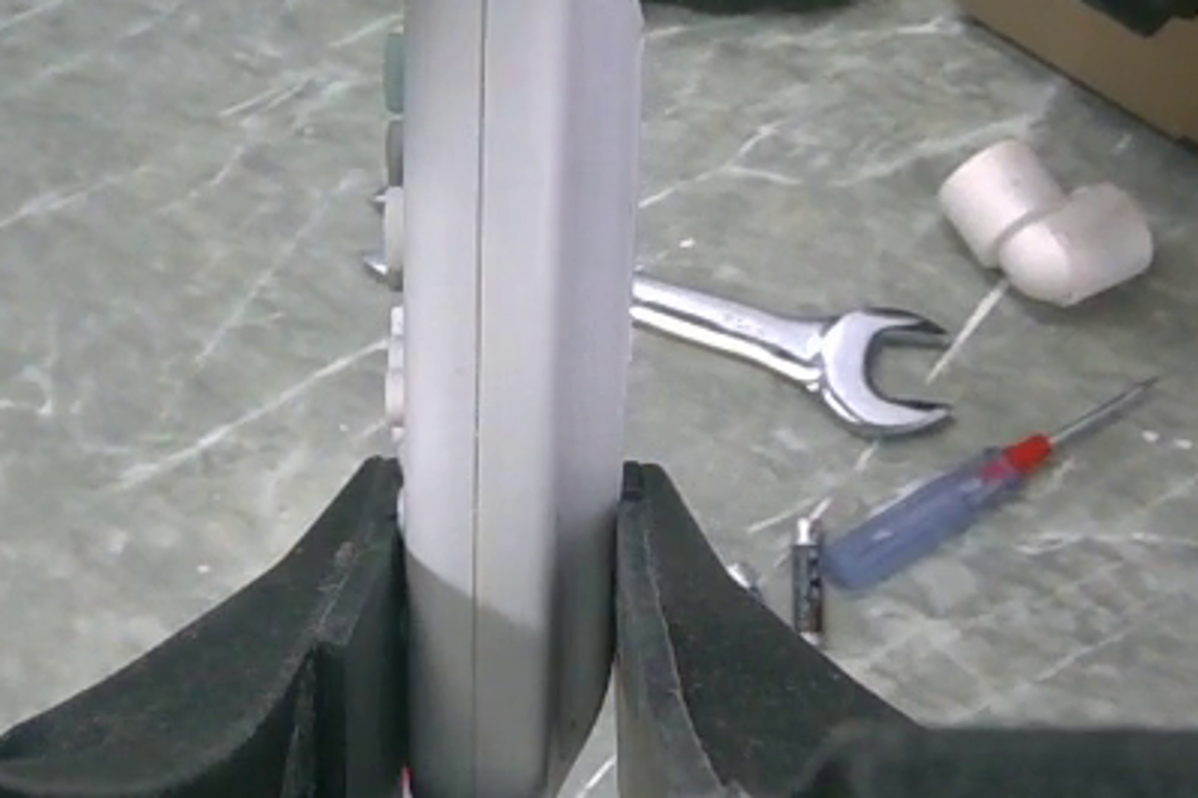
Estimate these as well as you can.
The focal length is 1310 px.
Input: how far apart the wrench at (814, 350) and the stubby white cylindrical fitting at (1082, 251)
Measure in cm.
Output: 9 cm
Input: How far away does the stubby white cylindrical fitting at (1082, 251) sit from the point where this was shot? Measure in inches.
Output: 17 in
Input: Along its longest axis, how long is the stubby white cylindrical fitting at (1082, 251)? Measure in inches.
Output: 2 in
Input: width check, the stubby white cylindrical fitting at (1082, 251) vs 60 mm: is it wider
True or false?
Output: false
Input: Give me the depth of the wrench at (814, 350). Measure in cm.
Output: 46 cm
